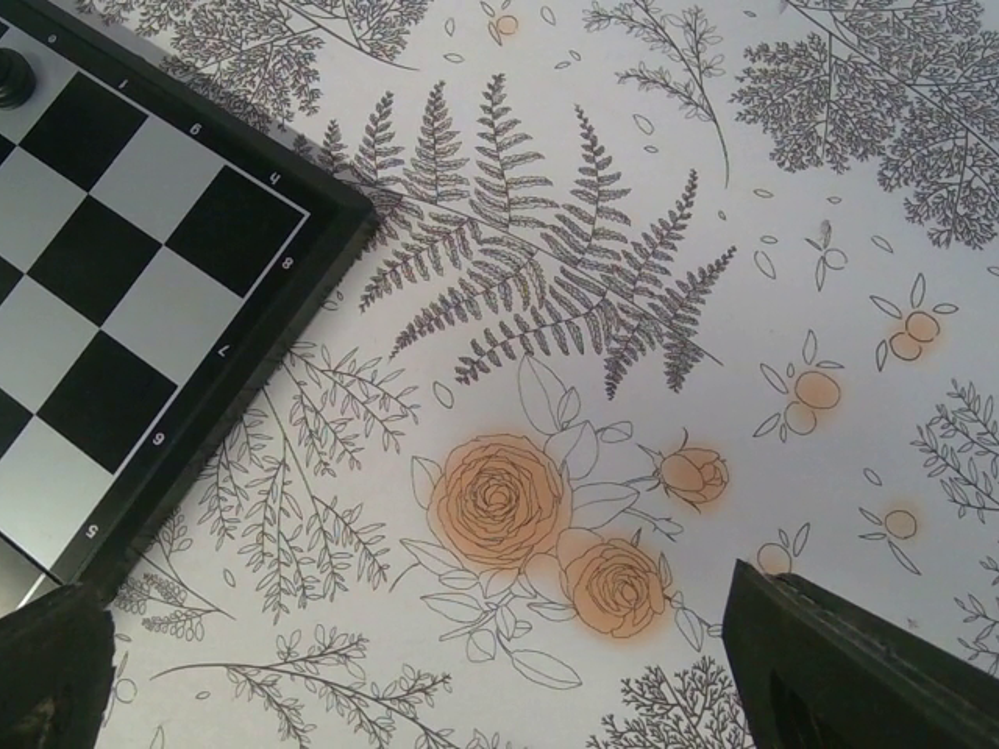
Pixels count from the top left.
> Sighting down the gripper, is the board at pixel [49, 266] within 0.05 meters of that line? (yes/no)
No.
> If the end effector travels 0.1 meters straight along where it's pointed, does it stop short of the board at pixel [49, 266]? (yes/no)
Yes.
